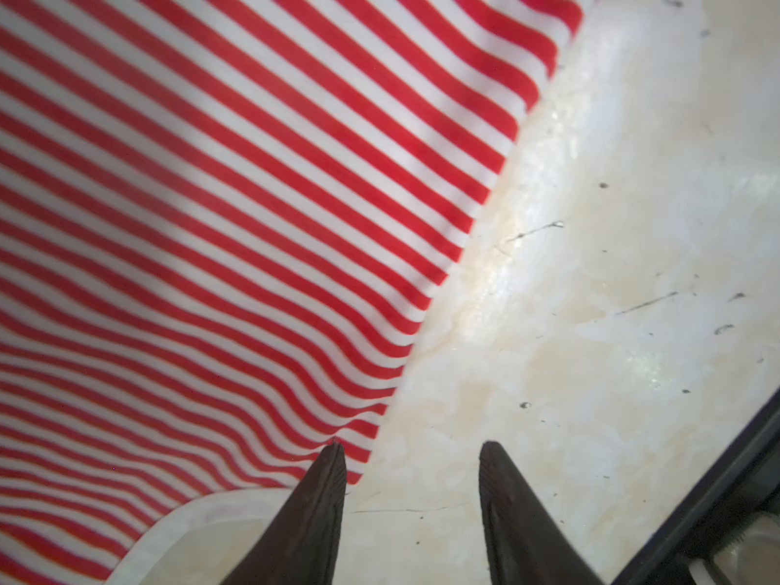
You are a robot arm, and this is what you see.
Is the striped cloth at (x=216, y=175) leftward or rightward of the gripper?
Left
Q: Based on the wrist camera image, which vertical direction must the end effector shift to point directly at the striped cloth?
Up
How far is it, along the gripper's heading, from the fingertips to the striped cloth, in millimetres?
42 millimeters
